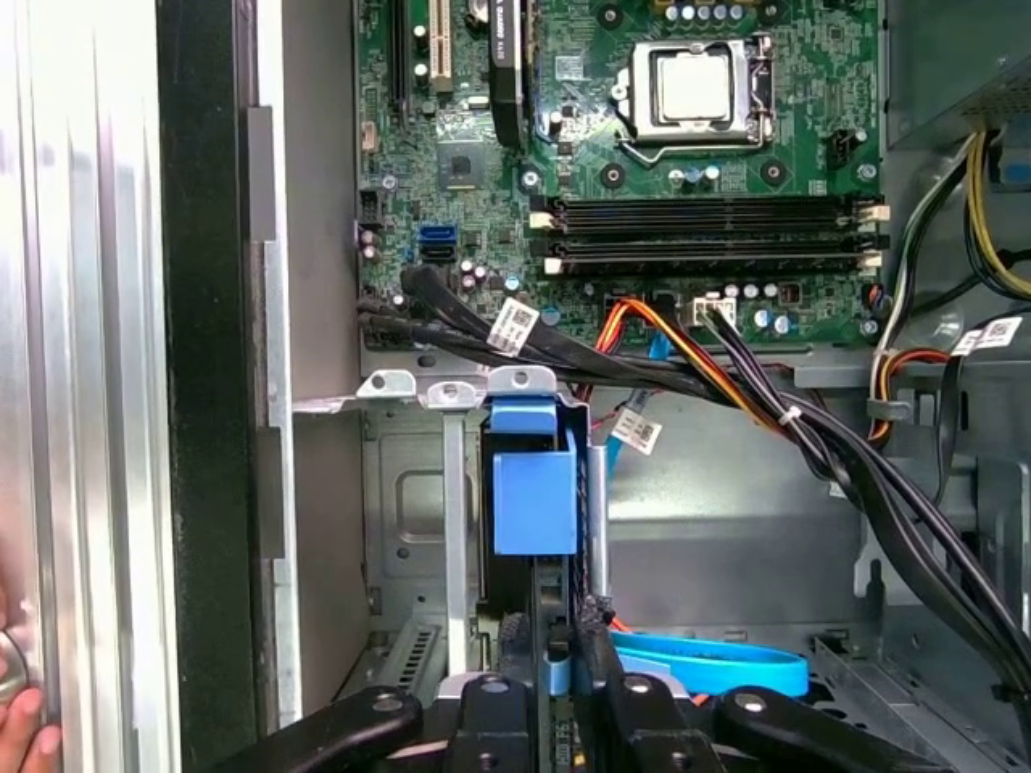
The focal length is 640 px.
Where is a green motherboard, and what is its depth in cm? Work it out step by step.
Pixel: (435, 161)
Edge pixels: (361, 172), (878, 172)
Size in the image = 878 - 361 = 517 px
Actual size ≈ 24.1 cm
Depth = focal length × actual size / size in the image = 640 × 24.1 / 517 = 29.8 cm
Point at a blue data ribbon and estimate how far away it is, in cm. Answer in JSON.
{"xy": [706, 667], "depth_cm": 15.3}
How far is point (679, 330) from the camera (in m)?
0.25
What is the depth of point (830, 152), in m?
0.29
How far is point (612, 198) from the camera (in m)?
0.29
